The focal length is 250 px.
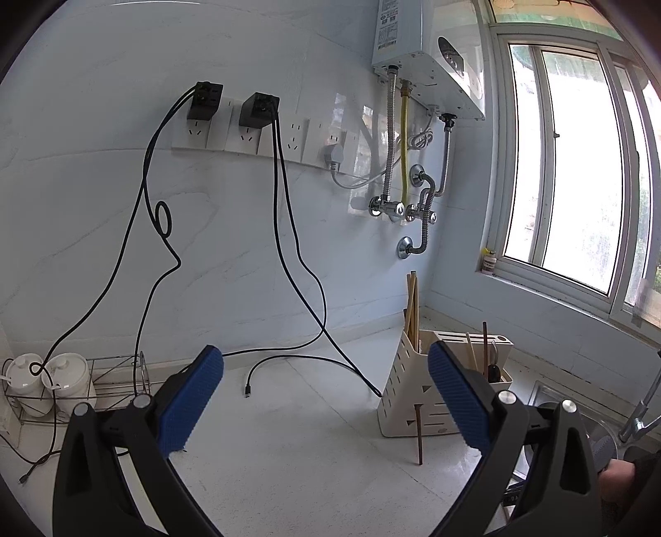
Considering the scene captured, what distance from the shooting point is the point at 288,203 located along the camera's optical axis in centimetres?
44.0

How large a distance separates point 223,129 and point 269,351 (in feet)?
1.412

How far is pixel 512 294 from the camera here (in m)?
0.618

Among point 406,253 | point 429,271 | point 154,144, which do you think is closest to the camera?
point 154,144

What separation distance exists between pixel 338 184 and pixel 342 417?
42.7 cm

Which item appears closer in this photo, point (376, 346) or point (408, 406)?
point (408, 406)

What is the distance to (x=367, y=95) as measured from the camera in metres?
0.452

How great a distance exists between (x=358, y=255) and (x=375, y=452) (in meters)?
0.418

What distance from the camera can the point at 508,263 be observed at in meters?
0.679

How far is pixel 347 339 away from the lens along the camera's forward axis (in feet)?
2.115

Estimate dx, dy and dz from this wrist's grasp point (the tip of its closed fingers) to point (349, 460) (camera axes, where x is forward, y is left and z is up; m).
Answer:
(0.167, -0.033, -0.230)

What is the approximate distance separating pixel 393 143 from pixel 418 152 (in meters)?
0.159

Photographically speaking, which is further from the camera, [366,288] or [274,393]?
[366,288]

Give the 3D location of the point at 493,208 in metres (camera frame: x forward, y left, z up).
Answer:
(0.690, -0.554, 0.230)

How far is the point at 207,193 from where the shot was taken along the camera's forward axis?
35.1 cm

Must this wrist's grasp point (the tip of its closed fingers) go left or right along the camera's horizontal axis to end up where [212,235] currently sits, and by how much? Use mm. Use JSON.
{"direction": "left", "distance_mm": 185}

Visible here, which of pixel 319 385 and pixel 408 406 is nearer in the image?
pixel 408 406

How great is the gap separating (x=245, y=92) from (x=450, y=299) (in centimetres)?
82.3

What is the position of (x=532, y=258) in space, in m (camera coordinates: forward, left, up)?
(0.636, -0.678, 0.062)

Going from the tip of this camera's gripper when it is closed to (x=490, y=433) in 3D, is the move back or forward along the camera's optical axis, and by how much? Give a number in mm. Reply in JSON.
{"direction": "back", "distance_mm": 75}

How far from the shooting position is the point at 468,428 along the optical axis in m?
0.066

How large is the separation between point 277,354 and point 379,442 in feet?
0.930

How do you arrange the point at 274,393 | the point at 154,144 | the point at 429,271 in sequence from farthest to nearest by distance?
the point at 429,271 → the point at 274,393 → the point at 154,144

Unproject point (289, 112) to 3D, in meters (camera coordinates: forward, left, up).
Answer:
(0.375, 0.066, 0.289)

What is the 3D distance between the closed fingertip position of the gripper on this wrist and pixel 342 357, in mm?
468

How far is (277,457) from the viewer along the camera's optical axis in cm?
28.9

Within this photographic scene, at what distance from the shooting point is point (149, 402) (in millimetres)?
61
